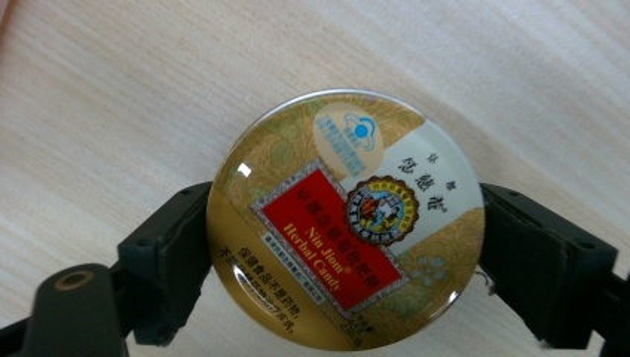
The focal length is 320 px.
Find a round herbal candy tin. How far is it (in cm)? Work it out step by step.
Position in the image: (346, 204)
Endpoints: (251, 128), (438, 315)
Apparent span = √((438 − 251)² + (315 − 128)²) = 264 px
Actual span ≈ 5.9 cm
Depth = focal length × actual span / apparent span = 320 × 5.9 / 264 = 7.2 cm
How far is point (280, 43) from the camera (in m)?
0.092
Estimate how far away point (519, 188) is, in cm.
10.1
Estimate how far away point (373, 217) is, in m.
0.068
